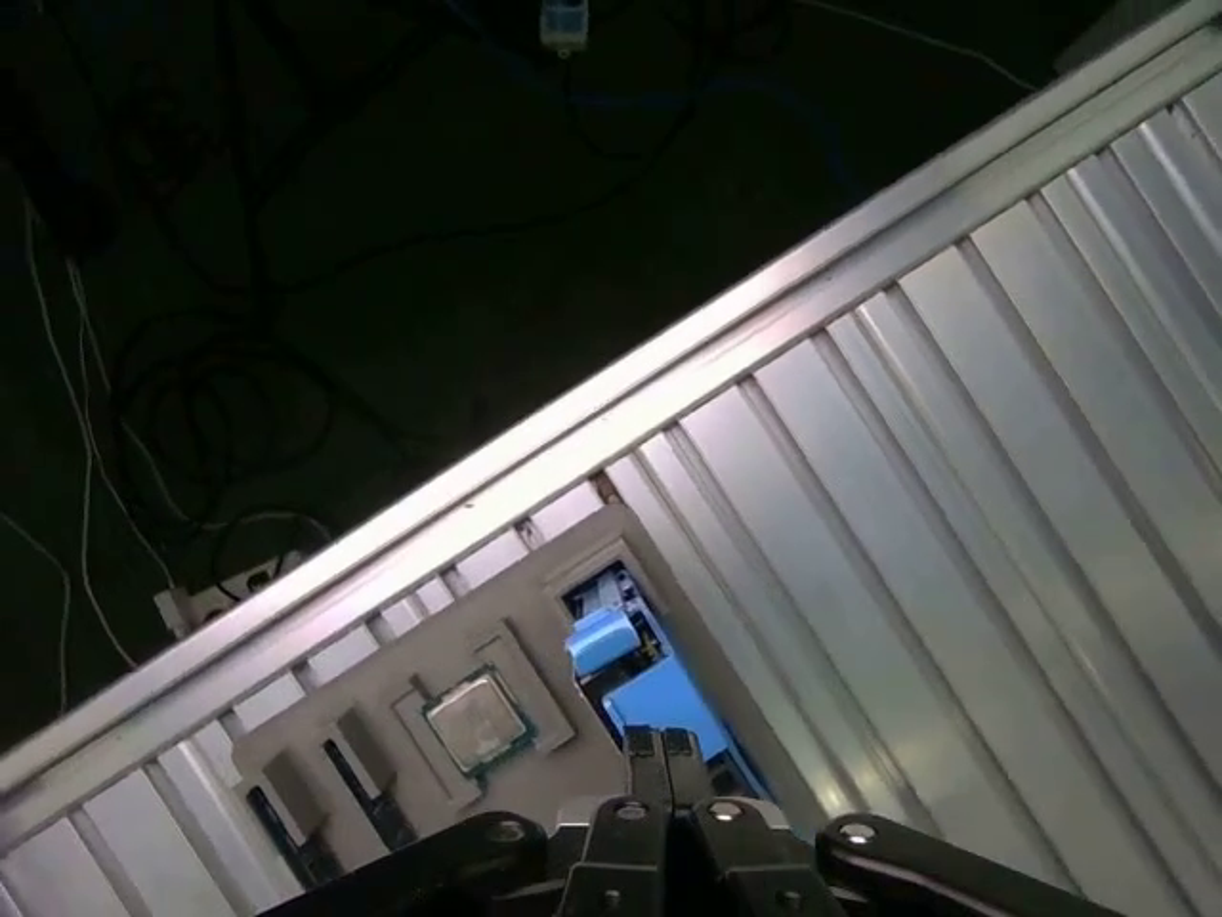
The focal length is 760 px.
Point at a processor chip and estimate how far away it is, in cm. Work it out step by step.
Pixel: (472, 717)
Endpoints: (454, 687), (501, 757)
Apparent size = √((501 − 454)² + (757 − 687)²) = 84 px
True size ≈ 3.6 cm
Depth = focal length × true size / apparent size = 760 × 3.6 / 84 = 32.6 cm
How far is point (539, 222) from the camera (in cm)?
117.4
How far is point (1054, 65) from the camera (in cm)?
120.3
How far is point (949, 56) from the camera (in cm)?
119.6
